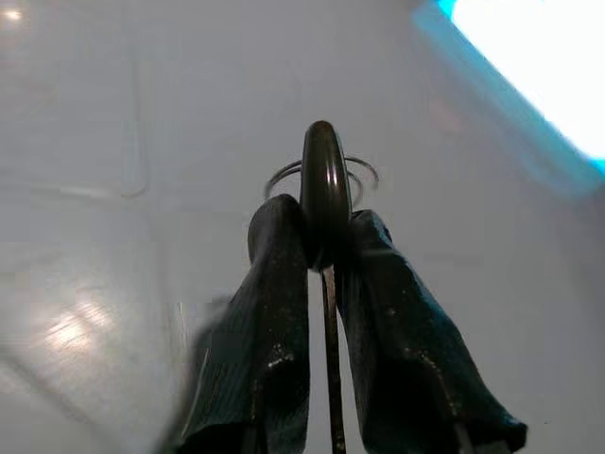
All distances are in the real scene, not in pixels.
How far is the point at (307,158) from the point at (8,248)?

95mm.

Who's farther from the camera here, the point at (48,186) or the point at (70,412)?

The point at (48,186).

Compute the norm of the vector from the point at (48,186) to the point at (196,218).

51mm.

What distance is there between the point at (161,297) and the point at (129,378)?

27mm.

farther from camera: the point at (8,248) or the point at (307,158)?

The point at (8,248).

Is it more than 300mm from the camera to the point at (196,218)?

No.

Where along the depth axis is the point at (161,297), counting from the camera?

129mm.

